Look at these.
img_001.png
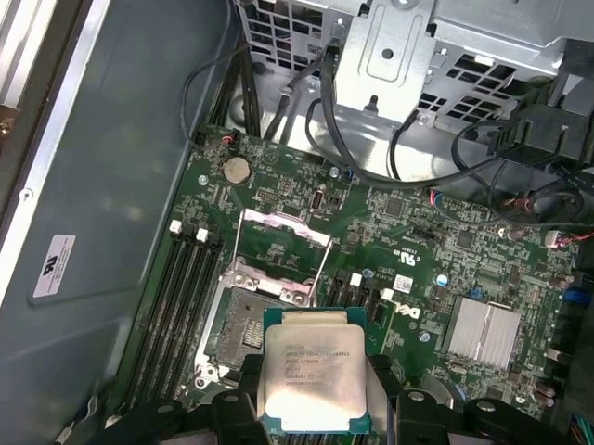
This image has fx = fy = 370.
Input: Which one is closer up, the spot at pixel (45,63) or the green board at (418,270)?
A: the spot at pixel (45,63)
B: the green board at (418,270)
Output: A
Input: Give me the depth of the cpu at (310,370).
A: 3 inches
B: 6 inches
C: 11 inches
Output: B
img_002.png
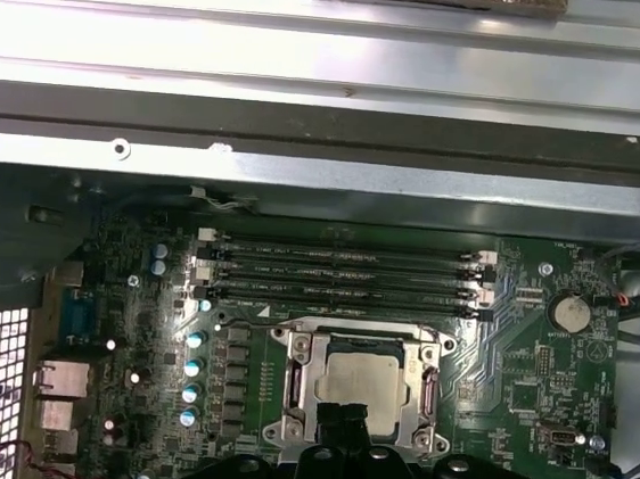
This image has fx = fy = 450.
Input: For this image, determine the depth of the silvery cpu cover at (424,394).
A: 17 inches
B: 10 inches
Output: B
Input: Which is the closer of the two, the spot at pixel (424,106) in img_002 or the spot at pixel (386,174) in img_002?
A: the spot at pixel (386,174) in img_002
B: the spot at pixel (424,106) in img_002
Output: A
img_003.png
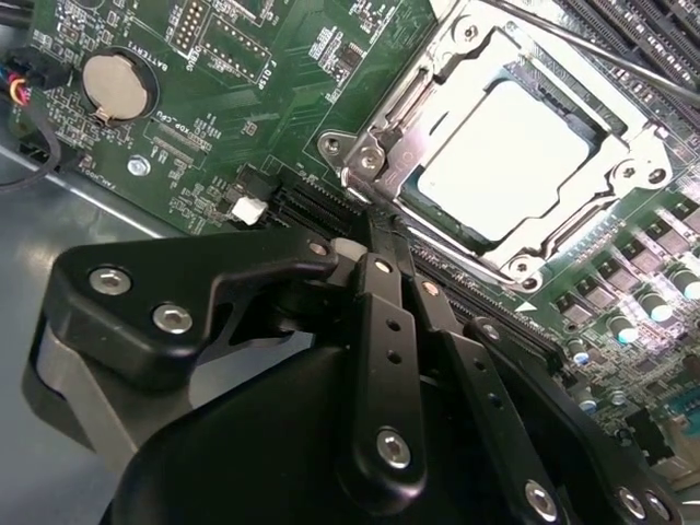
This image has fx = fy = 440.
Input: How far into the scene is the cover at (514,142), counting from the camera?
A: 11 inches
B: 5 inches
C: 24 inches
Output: B
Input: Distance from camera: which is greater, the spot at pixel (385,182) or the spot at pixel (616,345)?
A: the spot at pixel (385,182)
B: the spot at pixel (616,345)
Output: B
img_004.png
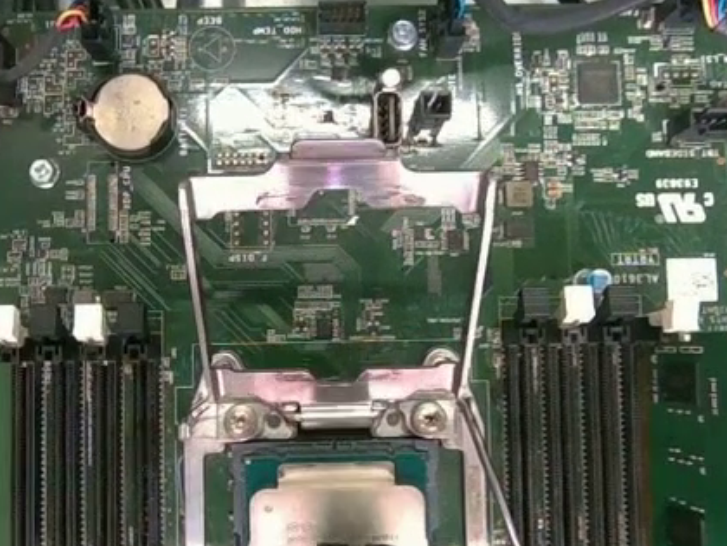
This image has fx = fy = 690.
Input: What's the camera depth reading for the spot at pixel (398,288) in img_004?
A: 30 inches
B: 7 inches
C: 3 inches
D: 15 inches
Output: B
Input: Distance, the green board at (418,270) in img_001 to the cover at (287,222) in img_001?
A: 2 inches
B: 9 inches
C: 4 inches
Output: C
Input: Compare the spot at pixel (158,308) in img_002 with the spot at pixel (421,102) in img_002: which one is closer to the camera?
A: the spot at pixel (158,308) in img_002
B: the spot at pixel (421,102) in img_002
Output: A
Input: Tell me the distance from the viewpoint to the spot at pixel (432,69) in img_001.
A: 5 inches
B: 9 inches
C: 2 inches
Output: B
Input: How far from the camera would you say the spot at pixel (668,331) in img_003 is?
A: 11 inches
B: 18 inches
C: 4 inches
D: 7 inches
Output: D
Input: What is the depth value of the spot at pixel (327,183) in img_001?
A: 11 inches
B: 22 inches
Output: A
